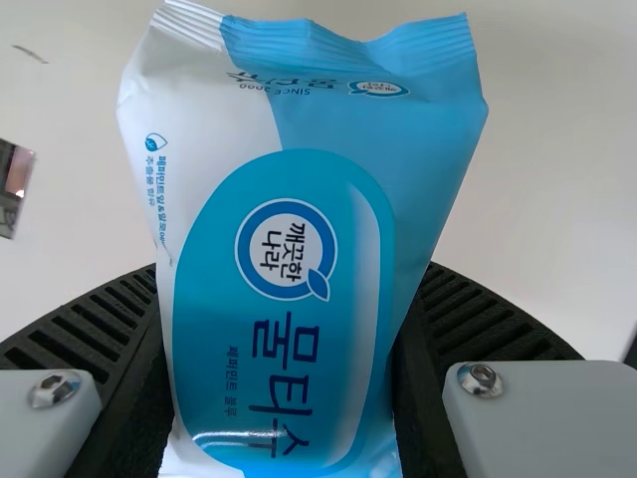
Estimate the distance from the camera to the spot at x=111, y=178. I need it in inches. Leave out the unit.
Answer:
9.3
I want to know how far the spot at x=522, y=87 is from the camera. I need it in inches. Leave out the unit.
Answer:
8.7
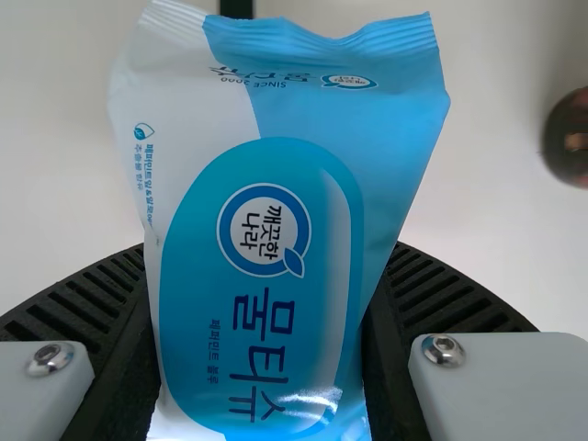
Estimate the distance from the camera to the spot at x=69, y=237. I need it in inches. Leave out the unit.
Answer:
8.4
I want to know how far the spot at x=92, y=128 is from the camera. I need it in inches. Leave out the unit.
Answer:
8.1
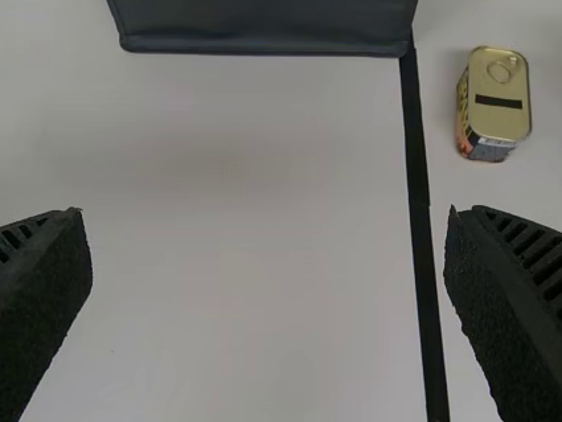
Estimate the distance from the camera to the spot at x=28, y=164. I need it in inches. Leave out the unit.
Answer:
19.3
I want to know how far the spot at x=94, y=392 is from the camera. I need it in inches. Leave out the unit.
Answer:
16.2
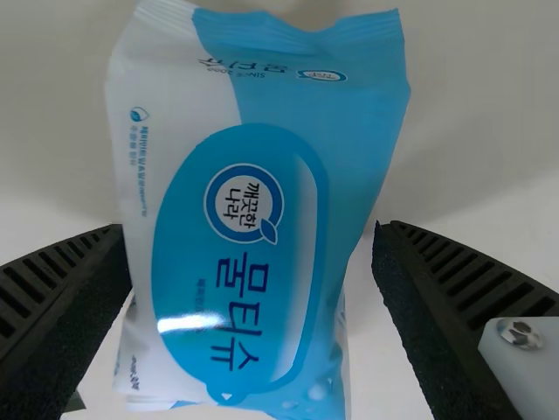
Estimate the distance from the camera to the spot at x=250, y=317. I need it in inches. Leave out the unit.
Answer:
4.0
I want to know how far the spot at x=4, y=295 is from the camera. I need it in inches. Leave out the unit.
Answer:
3.0
